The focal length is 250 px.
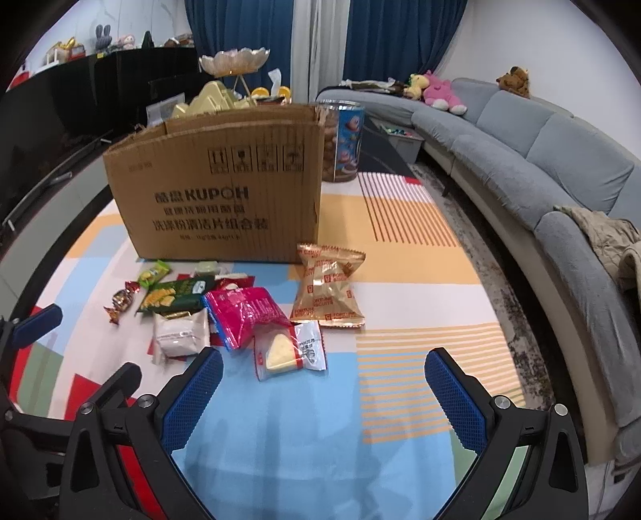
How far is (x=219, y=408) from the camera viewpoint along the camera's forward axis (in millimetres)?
162

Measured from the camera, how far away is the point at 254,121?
0.271 meters

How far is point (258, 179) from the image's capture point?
0.635 ft

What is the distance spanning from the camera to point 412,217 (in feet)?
1.171

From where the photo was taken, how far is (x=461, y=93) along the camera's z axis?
1.610 metres

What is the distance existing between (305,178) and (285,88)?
123.5 centimetres

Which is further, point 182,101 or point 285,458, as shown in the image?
point 182,101

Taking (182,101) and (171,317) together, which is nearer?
(171,317)

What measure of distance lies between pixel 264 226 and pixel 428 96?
242.9 cm

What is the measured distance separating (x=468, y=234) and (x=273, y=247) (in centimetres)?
109.2

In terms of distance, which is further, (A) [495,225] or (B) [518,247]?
(A) [495,225]

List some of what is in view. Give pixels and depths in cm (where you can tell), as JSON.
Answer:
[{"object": "gold packet", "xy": [328, 289], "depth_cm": 21.4}, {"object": "clear-wrapped cheese wedge", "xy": [287, 351]}, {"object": "cardboard box", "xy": [224, 187], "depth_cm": 19.7}]

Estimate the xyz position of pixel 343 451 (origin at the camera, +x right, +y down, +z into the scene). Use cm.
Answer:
(1.4, 12.9, 14.7)

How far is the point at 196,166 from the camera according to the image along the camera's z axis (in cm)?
17.9

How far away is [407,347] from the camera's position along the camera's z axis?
210 mm

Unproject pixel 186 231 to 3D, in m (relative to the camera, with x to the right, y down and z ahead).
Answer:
(-0.146, -0.047, 0.230)

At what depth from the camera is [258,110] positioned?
10.32 inches

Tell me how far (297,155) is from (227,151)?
0.058m
